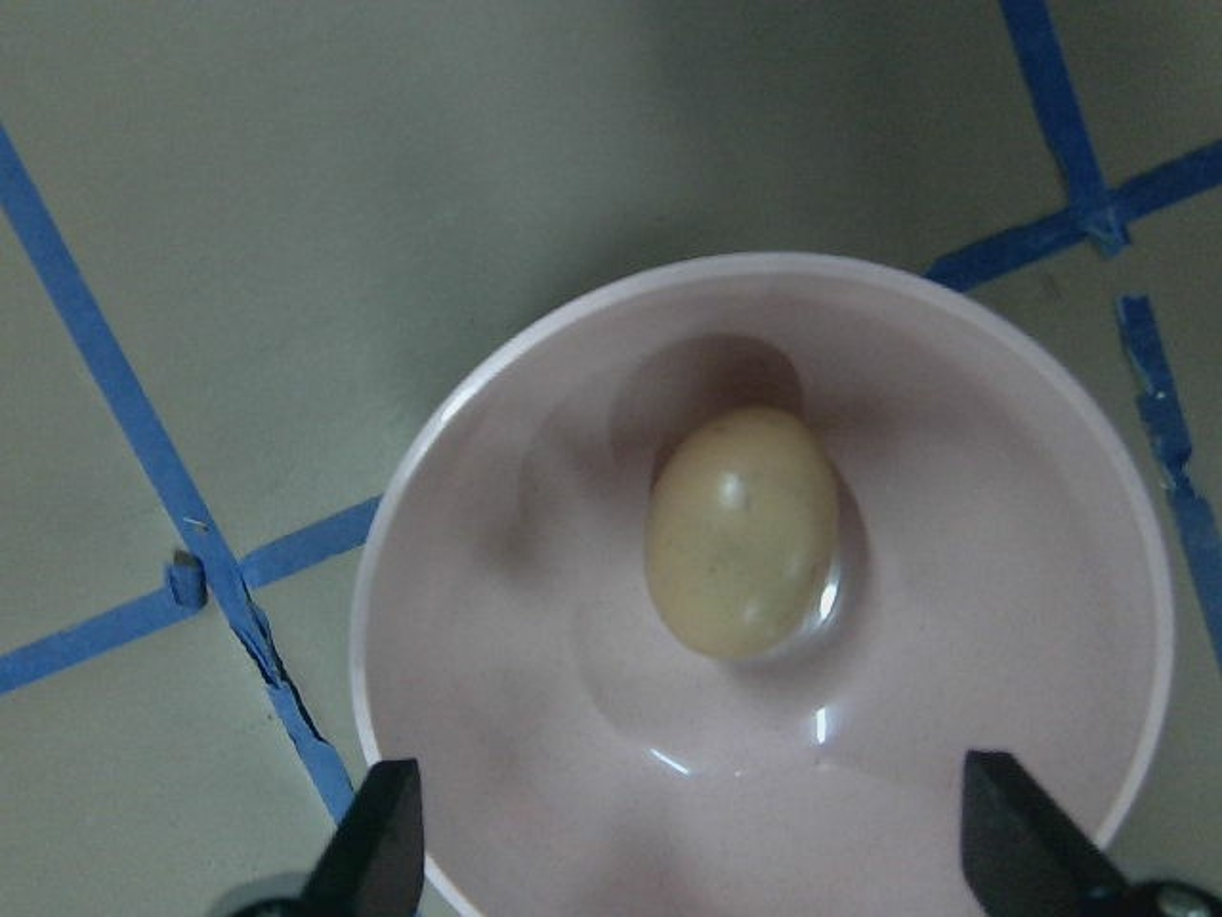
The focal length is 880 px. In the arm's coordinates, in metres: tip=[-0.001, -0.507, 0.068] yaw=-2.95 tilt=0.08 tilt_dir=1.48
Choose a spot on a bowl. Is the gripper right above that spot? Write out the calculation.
Bowl: at (613, 772)
Where the gripper would land: (670, 641)
Error right in the picture ~ -0.015 m
Error up in the picture ~ -0.029 m
Picture right, in the arm's axes = (cos(yaw), sin(yaw)) = (cos(-2.95), sin(-2.95)) = (-0.982, -0.190)
Picture up, in the arm's axes = (-sin(yaw), cos(yaw)) = (0.190, -0.982)
Move = error right * picture right + error up * picture up = -0.015 * (-0.982, -0.190) + (-0.029) * (0.190, -0.982) = (0.009, 0.031) m
Goal = tip + move = (-0.001, -0.507) + (0.009, 0.031) = (0.008, -0.476) m
Length of the move = sqrt(0.009**2 + 0.031**2) = 0.032 m
Lined up (within 0.02 m)? 0.032 >= 0.02, so no
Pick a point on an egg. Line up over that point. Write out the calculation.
Egg: at (745, 514)
Where the gripper would land: (670, 641)
Error right in the picture ~ 0.015 m
Error up in the picture ~ 0.040 m
Picture right, in the arm's axes = (cos(yaw), sin(yaw)) = (cos(-2.95), sin(-2.95)) = (-0.982, -0.190)
Picture up, in the arm's axes = (-sin(yaw), cos(yaw)) = (0.190, -0.982)
Move = error right * picture right + error up * picture up = 0.015 * (-0.982, -0.190) + 0.040 * (0.190, -0.982) = (-0.007, -0.042) m
Goal = tip + move = (-0.001, -0.507) + (-0.007, -0.042) = (-0.008, -0.549) m
Length of the move = sqrt((-0.007)**2 + (-0.042)**2) = 0.043 m
Lined up already (within 0.02 m)? 0.043 >= 0.02, so no
